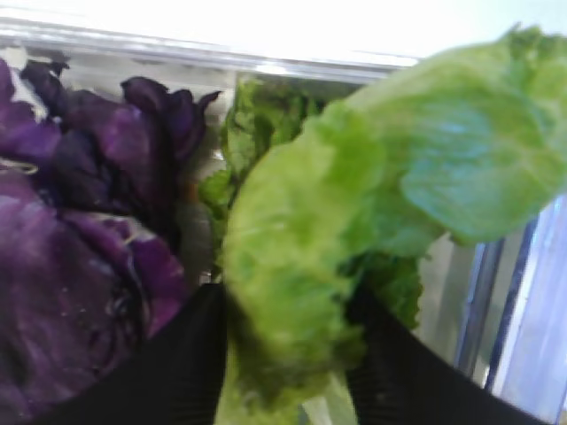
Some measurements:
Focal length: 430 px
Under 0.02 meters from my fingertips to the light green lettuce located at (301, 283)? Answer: no
